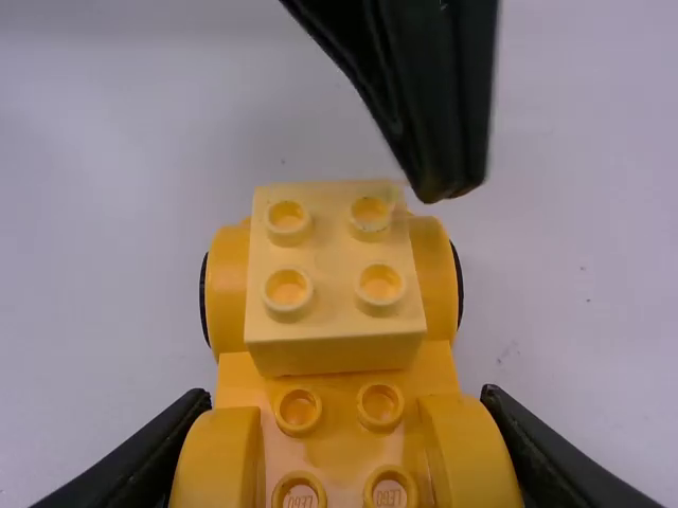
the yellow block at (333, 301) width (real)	3.2cm
